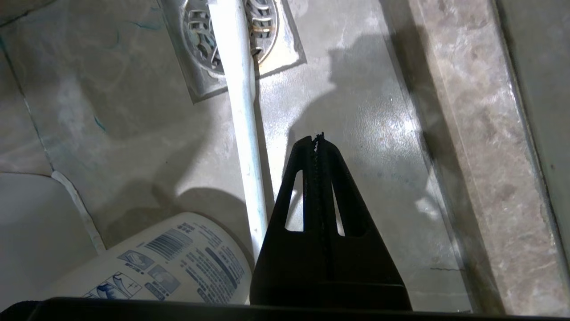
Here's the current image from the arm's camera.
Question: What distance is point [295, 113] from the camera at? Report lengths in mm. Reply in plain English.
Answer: From where the picture was taken, point [295, 113] is about 243 millimeters away.

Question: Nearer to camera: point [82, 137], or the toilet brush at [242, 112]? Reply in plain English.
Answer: Of the two, point [82, 137] and the toilet brush at [242, 112], the one nearest the camera is the toilet brush at [242, 112].

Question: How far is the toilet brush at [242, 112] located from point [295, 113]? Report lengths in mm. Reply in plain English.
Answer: The estimated distance from point [295, 113] to the toilet brush at [242, 112] is 44 millimeters.

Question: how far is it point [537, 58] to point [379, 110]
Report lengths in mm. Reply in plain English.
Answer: From point [537, 58] to point [379, 110] it is 99 millimeters.

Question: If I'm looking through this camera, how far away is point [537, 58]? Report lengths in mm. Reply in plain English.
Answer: By my estimate, point [537, 58] is 170 millimeters from the camera.

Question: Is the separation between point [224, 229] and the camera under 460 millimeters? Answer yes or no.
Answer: yes

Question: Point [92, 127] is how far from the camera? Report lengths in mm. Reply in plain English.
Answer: Looking through the camera, point [92, 127] is about 270 millimeters away.

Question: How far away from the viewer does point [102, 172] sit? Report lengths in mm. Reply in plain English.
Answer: The camera sees point [102, 172] at a depth of 273 millimeters.

